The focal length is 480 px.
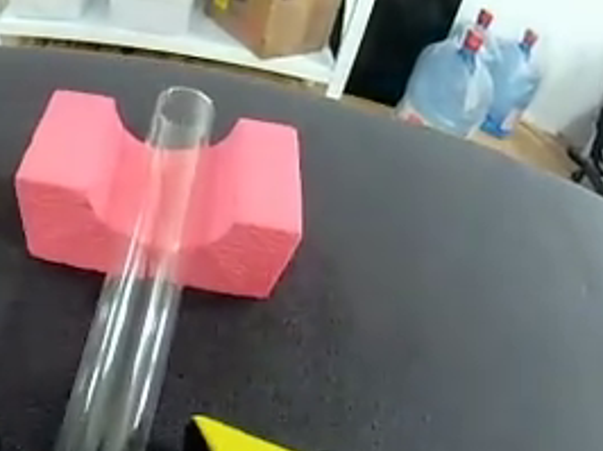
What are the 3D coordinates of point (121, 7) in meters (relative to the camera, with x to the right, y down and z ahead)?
(-0.483, -0.659, 1.253)

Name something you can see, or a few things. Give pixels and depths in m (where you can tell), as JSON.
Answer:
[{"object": "pink foam block", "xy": [250, 218], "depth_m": 0.128}, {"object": "clear glass test tube", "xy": [100, 406]}]

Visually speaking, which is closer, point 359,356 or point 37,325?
point 37,325

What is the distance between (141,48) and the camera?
1.40 m

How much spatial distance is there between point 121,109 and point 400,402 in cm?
16.2

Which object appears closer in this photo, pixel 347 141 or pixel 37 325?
pixel 37 325

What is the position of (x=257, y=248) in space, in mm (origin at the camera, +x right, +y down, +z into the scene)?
(-13, 6, 136)

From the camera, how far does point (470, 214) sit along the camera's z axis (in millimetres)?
234

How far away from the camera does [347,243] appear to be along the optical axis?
189 mm

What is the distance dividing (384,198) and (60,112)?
140mm

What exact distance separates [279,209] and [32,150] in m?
0.07

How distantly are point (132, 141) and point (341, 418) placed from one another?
0.11m

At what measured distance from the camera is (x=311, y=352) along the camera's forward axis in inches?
6.00

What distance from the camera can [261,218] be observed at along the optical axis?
0.13 metres

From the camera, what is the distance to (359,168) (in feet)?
0.73

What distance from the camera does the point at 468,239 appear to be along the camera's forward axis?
0.724 feet

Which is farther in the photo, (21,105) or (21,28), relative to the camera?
(21,28)

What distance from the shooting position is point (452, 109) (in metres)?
1.41
